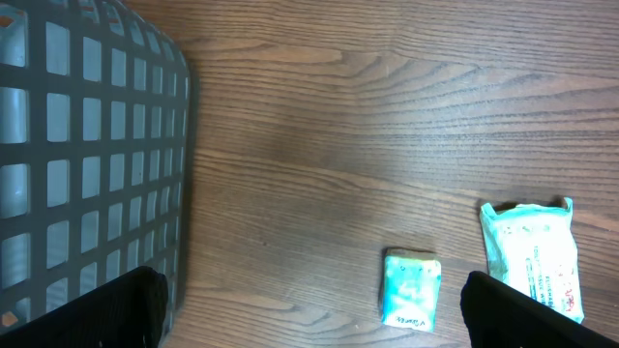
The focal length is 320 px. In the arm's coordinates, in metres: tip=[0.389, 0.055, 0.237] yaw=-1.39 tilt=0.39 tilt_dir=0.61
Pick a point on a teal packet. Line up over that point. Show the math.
Teal packet: at (411, 281)
Going straight down, the gripper lands at: (348, 184)
Offset right in the image ~ 0.064 m
Offset up in the image ~ -0.090 m
Image right, in the arm's axes = (cos(yaw), sin(yaw)) = (cos(-1.39), sin(-1.39)) = (0.180, -0.984)
Image up, in the arm's axes = (-sin(yaw), cos(yaw)) = (0.984, 0.180)
Move = offset right * image right + offset up * image up = 0.064 * (0.180, -0.984) + (-0.090) * (0.984, 0.180) = (-0.077, -0.079) m
Goal = tip + move = (0.389, 0.055) + (-0.077, -0.079) = (0.312, -0.024) m
Length of the move = sqrt((-0.077)**2 + (-0.079)**2) = 0.110 m
Lined up already (within 0.02 m)? 0.110 >= 0.02, so no
